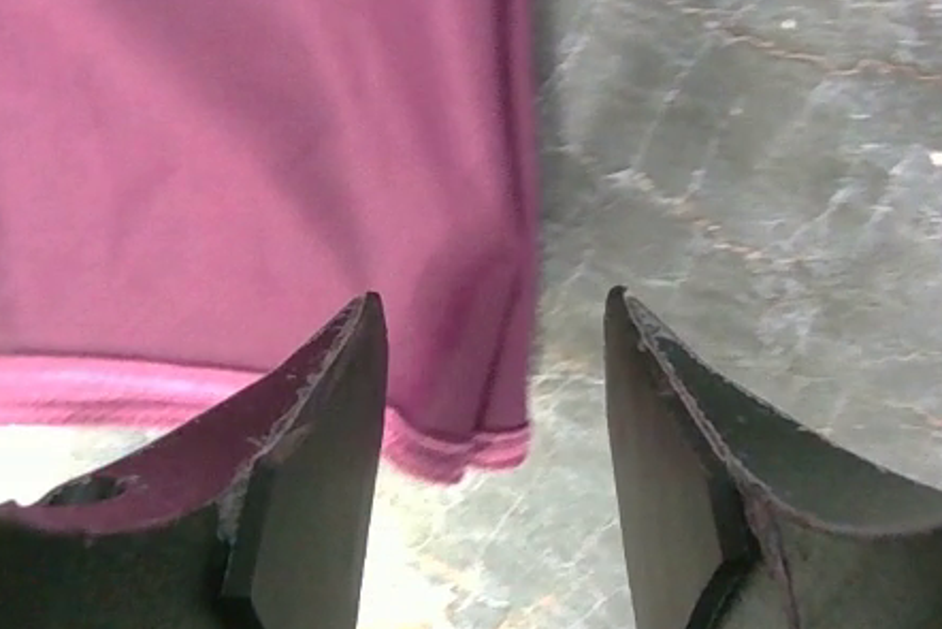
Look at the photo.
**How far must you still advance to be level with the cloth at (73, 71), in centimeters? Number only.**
4.6

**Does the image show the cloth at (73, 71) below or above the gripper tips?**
above

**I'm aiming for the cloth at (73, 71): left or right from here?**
left

